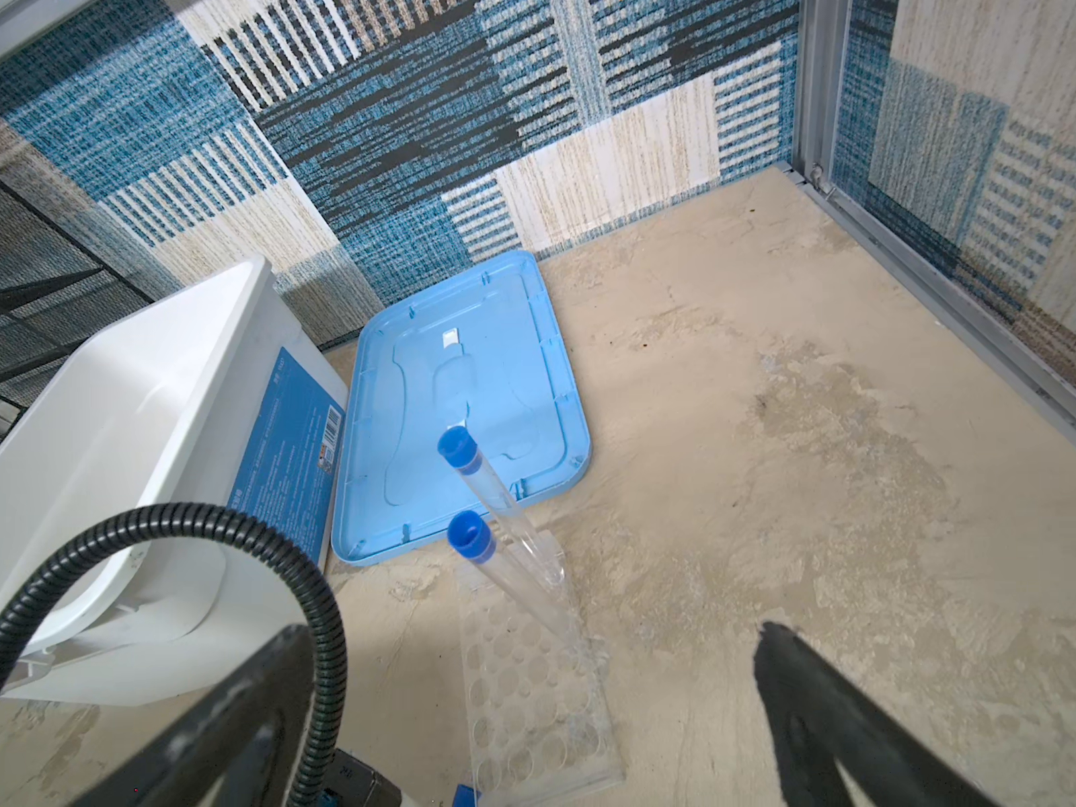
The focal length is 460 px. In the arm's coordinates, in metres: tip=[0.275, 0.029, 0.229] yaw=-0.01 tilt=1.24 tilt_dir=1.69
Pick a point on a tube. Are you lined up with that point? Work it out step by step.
Tube: pixel (459, 449)
Spot straight below the gripper: (674, 770)
Offset right in the picture: about -0.054 m
Offset up in the picture: about 0.100 m
Picture right, in the arm's axes = (cos(yaw), sin(yaw)) = (cos(-0.01), sin(-0.01)) = (1.000, -0.010)
Picture up, in the arm's axes = (-sin(yaw), cos(yaw)) = (0.010, 1.000)
Move = offset right * picture right + offset up * picture up = -0.054 * (1.000, -0.010) + 0.100 * (0.010, 1.000) = (-0.053, 0.101) m
Target = tip + move = (0.275, 0.029) + (-0.053, 0.101) = (0.222, 0.130) m
Distance to move = sqrt((-0.053)^2 + 0.101^2) = 0.114 m
Lined up (within 0.02 m)? 0.114 >= 0.02, so no
